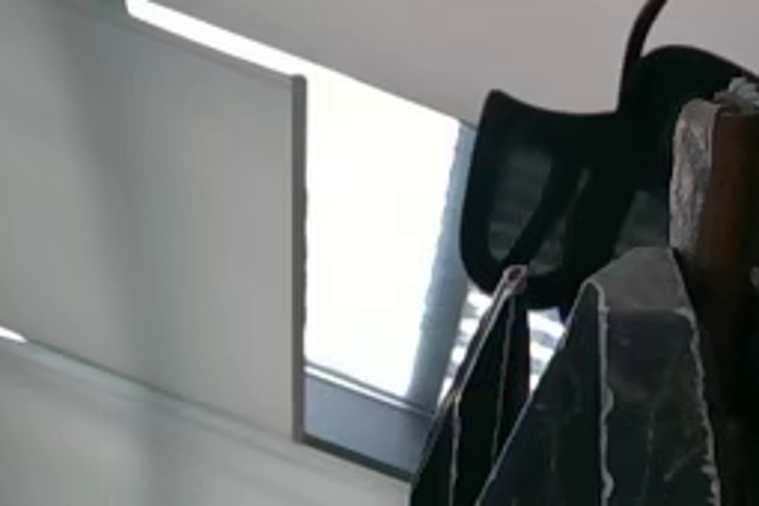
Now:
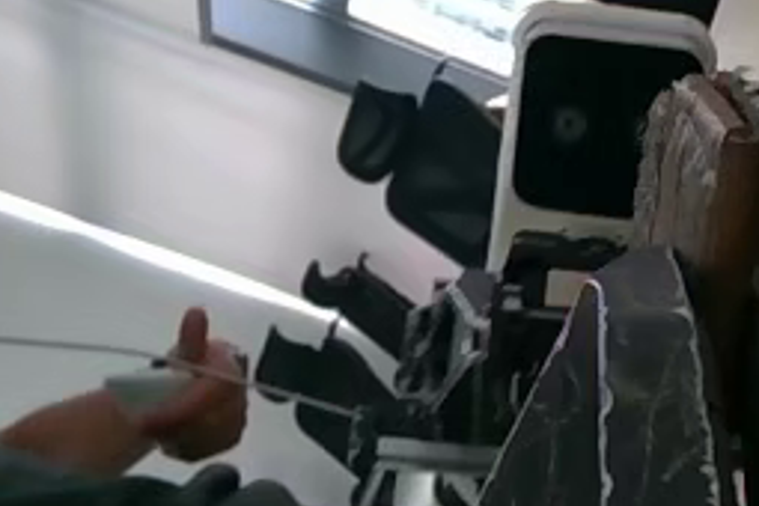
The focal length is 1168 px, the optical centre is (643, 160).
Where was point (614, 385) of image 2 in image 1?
on the gripper
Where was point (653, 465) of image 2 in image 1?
on the gripper
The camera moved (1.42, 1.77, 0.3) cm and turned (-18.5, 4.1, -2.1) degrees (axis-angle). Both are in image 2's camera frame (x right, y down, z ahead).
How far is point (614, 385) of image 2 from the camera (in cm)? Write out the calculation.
Same point in image 1: it moves with the camera, so can't triangulate
Depth by eye ≈ 7.1 cm
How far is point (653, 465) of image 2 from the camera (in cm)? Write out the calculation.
Same point in image 1: it moves with the camera, so can't triangulate
Depth by eye ≈ 6.5 cm
